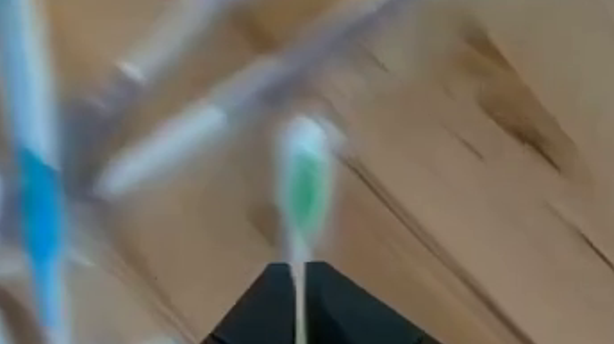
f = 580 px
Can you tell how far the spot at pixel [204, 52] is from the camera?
16.5cm
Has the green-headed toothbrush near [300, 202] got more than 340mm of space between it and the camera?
No
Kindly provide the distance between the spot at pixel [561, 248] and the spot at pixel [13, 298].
17.8cm
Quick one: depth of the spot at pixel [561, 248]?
17.5cm
